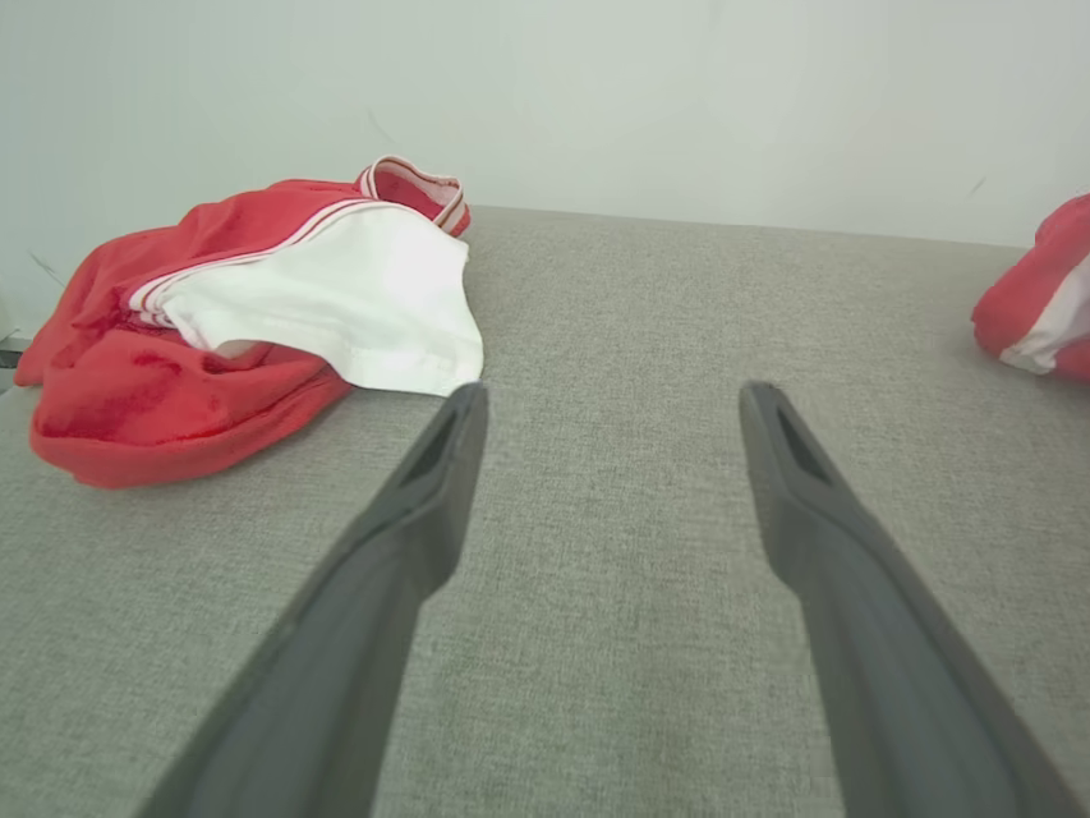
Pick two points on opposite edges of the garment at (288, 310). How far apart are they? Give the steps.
Actual span ≈ 16.8 cm
Endpoints: (42, 395), (465, 251)
Span in pixels = √((465 − 42)² + (395 − 251)²) = 447 px
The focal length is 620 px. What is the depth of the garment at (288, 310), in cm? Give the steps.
Depth = focal length × actual span ÷ span in pixels = 620 × 16.8 ÷ 447 = 23.3 cm
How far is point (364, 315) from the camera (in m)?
0.262
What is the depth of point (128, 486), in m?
0.216
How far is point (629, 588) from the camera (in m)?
0.199
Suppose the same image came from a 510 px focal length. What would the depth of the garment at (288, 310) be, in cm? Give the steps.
Depth = focal length × actual span ÷ span in pixels = 510 × 16.8 ÷ 447 = 19.2 cm
